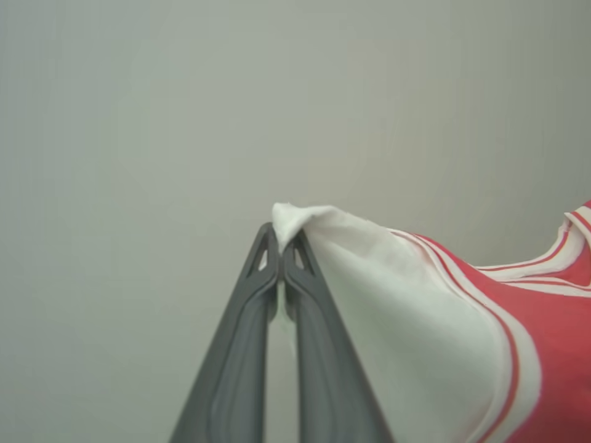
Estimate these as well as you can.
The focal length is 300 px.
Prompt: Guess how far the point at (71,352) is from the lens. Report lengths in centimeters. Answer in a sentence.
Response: The z-distance from the camera to the point at (71,352) is 40.7 cm.

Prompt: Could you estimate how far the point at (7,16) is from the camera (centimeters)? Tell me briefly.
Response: The point at (7,16) sits 30.1 cm from the camera.

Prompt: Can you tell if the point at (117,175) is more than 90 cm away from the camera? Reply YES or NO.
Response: NO.

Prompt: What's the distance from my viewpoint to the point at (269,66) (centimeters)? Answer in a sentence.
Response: The image puts the point at (269,66) at a depth of 37.8 cm.

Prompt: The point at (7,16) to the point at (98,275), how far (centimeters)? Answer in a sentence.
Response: The distance of the point at (7,16) from the point at (98,275) is about 34.0 cm.

